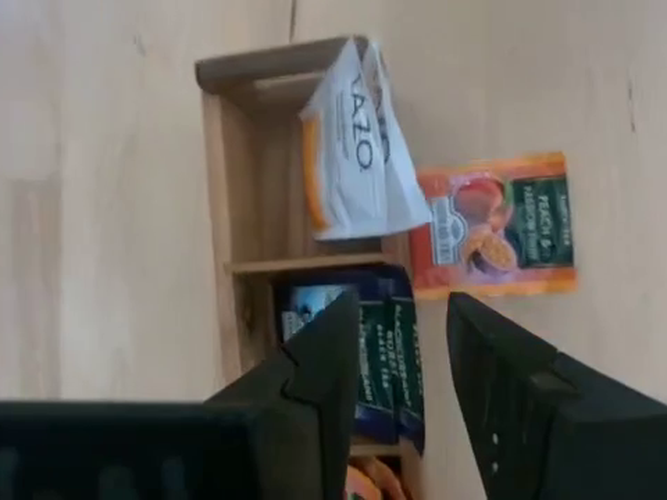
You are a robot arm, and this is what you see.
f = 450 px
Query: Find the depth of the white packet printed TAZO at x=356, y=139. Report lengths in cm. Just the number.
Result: 15.9
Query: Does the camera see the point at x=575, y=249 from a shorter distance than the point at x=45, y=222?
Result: Yes
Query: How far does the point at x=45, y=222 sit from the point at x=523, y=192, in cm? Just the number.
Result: 26.3
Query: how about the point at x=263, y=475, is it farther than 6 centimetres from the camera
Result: No
